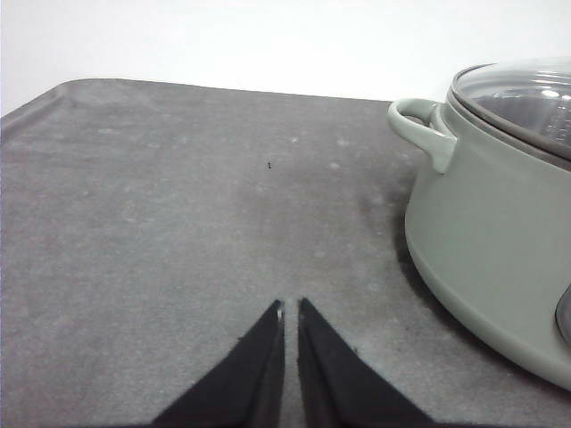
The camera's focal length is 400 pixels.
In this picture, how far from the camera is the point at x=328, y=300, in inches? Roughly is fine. 12 in
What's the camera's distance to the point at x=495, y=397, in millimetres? 238 mm
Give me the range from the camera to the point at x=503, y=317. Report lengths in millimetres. 229 mm
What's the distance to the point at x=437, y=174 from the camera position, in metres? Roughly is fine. 0.26 m
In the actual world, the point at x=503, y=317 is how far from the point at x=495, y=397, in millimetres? 49 mm
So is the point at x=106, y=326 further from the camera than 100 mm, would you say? yes
